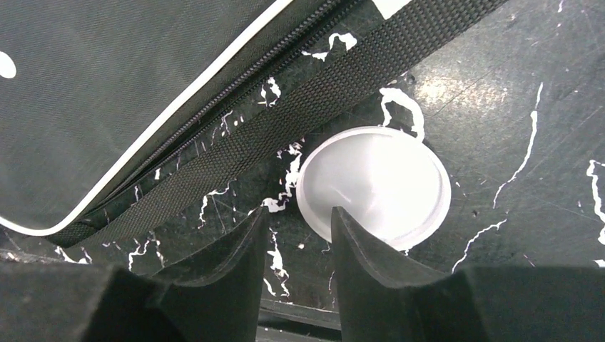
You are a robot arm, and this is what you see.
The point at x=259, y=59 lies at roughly 10.9 centimetres from the camera.
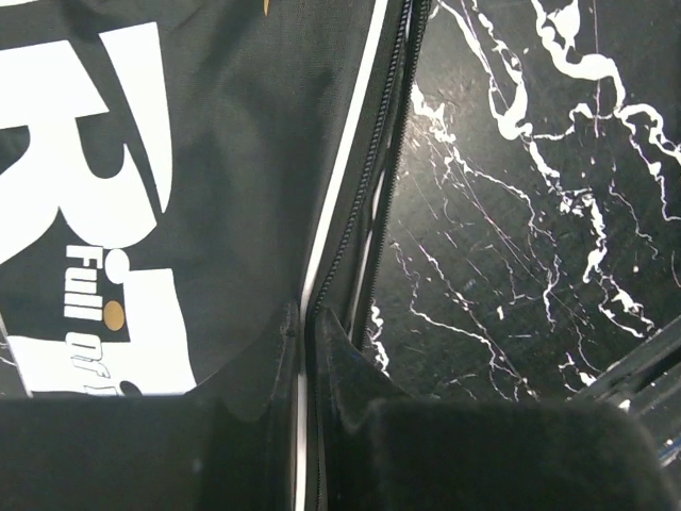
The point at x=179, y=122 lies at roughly 20.3 centimetres from the camera.
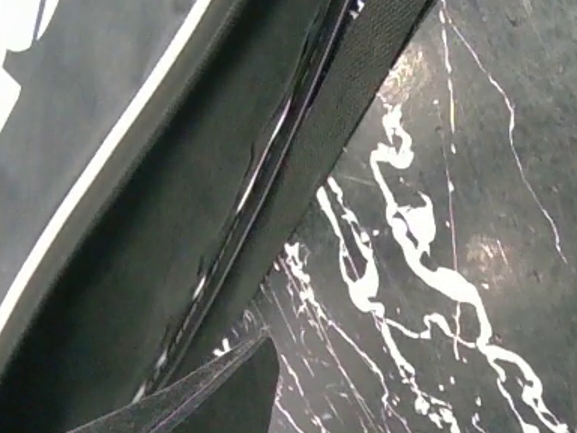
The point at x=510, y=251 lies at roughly 22.5 centimetres from the camera.
